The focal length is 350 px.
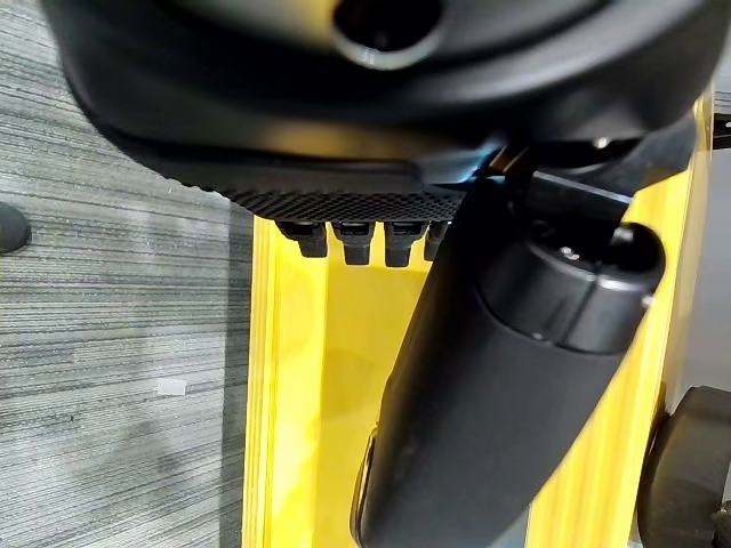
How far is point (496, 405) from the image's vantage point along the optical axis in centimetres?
6.2

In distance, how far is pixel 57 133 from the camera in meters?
0.43

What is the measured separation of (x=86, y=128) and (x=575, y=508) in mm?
659

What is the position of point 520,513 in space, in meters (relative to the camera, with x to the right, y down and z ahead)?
(0.030, 0.049, 0.076)

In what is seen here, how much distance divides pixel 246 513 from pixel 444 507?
1.785ft

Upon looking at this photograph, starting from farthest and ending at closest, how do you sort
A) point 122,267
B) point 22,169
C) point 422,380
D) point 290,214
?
point 122,267 → point 22,169 → point 290,214 → point 422,380

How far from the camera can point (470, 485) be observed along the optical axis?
71 millimetres

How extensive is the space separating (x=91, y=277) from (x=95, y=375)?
5.43 inches

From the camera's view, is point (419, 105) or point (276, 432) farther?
point (276, 432)

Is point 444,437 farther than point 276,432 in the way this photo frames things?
No

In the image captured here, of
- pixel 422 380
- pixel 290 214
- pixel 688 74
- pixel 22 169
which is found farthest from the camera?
pixel 22 169

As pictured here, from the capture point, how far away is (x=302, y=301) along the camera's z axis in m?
0.48

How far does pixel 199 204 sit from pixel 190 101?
589 millimetres

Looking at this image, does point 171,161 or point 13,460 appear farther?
point 13,460

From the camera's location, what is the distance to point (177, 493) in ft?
1.93

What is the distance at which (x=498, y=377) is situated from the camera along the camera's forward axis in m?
0.06

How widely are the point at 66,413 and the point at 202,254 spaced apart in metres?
0.28

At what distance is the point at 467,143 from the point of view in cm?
5.1

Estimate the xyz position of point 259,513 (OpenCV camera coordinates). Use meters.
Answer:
(-0.171, 0.310, 0.480)

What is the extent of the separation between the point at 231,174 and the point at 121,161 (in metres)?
0.56

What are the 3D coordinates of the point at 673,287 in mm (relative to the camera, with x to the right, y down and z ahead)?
(156, -1, 187)

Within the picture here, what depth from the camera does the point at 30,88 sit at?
16.13 inches

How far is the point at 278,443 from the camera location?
1.573 feet
